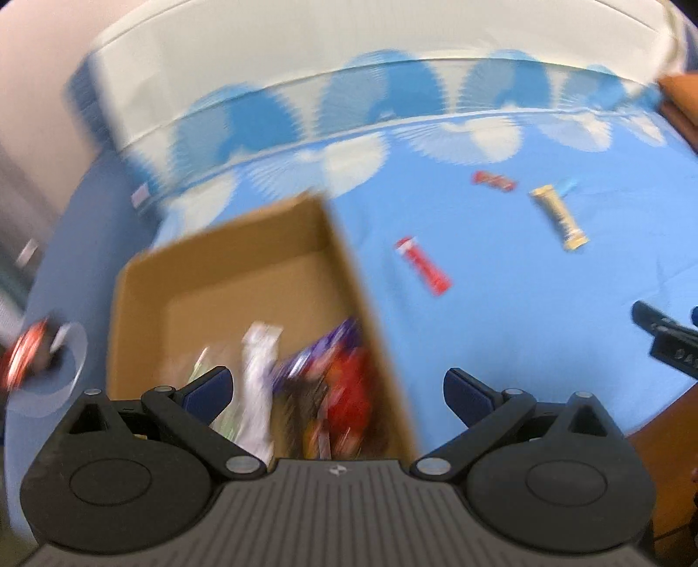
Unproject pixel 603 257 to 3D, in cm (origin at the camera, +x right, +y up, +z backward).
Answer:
(41.5, 5.3, -38.7)

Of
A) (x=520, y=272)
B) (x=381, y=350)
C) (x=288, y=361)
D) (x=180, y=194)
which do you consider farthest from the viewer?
(x=180, y=194)

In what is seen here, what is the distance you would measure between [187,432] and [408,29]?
0.664 meters

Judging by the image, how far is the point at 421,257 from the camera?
1.474ft

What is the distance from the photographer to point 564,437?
0.195ft

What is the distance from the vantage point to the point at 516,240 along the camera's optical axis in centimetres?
43.3

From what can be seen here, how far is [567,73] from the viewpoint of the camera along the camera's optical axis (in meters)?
0.500

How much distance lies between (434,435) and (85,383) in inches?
16.47

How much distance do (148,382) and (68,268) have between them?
0.755 ft

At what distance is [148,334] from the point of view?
0.379 metres

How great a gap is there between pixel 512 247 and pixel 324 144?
402 millimetres

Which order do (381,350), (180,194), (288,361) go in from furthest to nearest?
(180,194), (288,361), (381,350)

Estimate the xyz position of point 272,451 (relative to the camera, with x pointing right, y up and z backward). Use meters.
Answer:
(-0.075, -0.174, -0.318)

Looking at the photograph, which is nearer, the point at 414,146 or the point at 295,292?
the point at 295,292

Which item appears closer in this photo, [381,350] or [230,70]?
[381,350]

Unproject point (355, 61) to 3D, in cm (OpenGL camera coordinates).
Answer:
(2.7, 42.0, -48.6)

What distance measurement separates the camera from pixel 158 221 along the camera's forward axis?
1.915ft

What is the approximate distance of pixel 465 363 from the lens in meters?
0.366

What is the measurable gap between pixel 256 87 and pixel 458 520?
62.8 centimetres

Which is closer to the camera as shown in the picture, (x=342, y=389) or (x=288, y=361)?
(x=342, y=389)

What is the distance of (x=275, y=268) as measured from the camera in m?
0.449

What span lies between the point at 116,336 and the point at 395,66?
24.87 inches

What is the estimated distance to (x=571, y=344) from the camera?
34.4 cm
